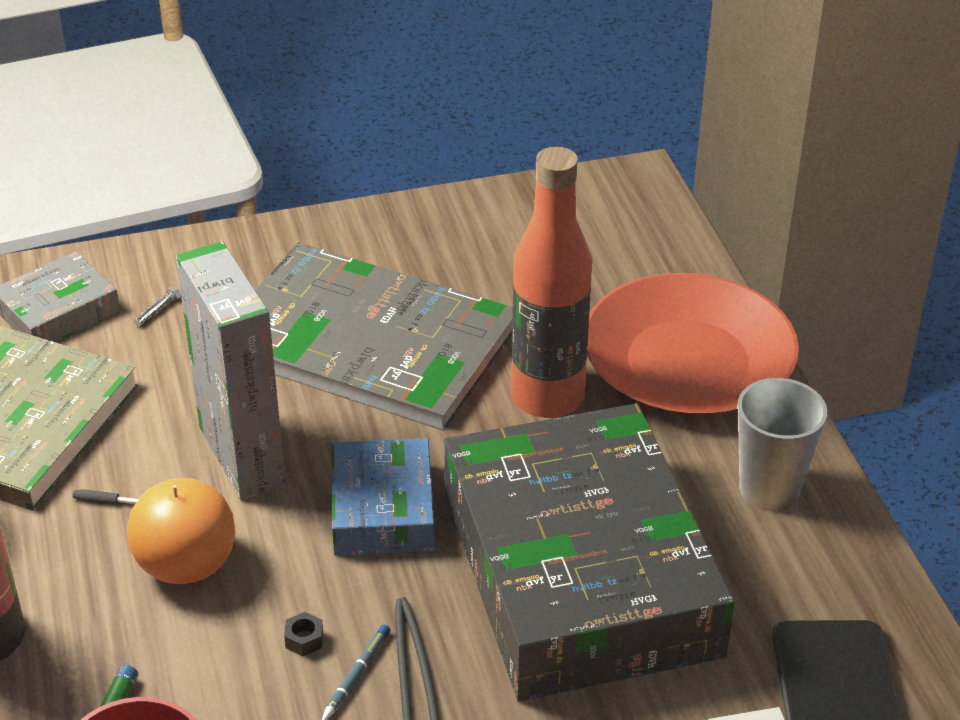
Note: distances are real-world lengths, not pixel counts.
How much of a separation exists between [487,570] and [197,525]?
0.206m

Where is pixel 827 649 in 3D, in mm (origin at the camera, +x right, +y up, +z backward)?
(242, -202, -1250)

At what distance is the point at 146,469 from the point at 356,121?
198.6 cm

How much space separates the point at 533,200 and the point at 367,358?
0.279m

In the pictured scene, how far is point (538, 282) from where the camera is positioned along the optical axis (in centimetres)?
134.8

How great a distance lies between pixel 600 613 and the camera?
3.957 feet

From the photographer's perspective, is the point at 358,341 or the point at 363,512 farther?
the point at 358,341

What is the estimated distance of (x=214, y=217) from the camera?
3085 millimetres

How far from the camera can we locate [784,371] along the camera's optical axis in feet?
4.746

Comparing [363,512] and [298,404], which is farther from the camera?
[298,404]

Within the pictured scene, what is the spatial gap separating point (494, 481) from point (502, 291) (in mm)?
297

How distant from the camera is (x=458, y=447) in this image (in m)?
1.325

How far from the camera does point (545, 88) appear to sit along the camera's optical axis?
3.392m

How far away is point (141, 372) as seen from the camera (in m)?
1.476

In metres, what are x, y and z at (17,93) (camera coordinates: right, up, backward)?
(-0.654, 0.377, -2.539)

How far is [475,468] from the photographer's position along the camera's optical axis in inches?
51.53

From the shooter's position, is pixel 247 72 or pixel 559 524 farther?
pixel 247 72
